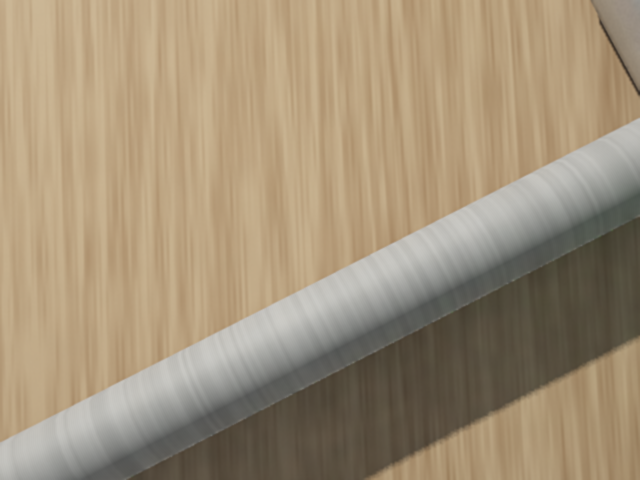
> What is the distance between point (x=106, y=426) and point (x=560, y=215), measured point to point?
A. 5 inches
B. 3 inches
A.
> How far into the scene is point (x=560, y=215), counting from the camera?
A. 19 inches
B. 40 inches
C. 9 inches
C.
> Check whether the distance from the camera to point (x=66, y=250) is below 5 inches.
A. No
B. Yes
A.
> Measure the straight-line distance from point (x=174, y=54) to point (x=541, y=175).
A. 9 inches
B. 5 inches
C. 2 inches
B.
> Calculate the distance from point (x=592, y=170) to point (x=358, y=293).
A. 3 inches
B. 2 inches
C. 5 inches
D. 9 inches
A.
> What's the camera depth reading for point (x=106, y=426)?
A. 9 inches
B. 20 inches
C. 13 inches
A.
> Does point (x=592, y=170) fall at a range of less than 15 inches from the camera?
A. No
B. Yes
B.
